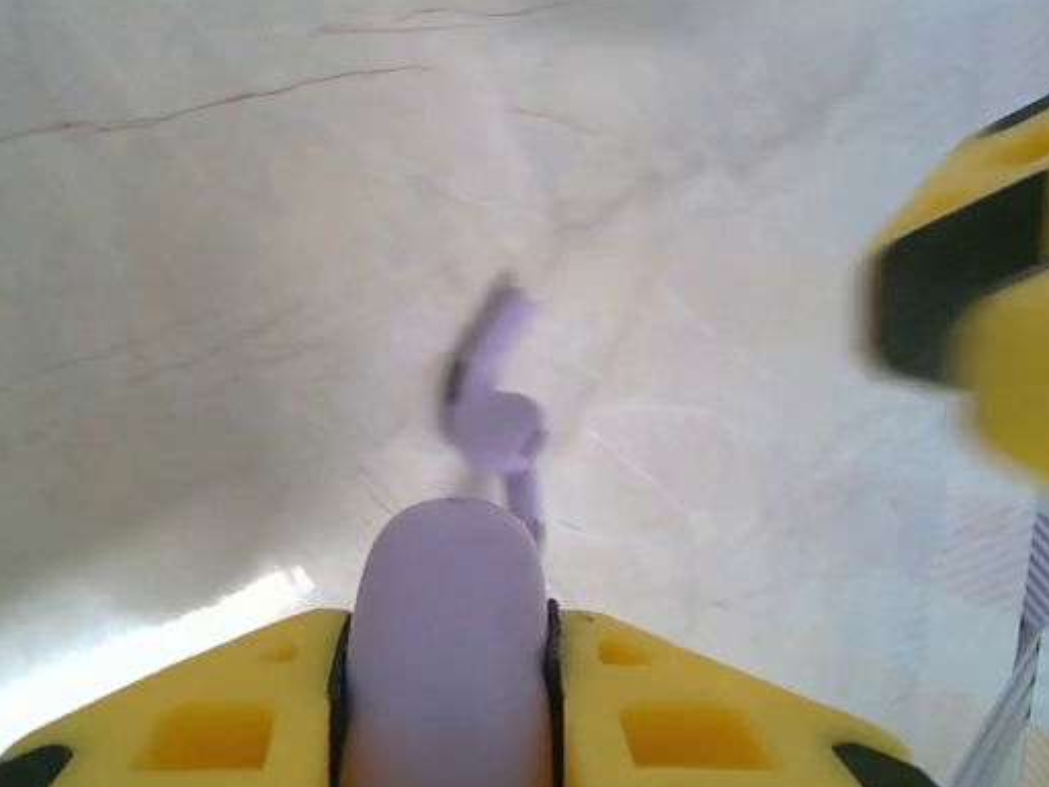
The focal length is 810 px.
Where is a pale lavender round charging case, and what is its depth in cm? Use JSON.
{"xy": [451, 683], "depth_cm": 6.8}
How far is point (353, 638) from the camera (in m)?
0.075
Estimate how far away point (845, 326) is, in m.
0.256
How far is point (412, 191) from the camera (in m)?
0.130
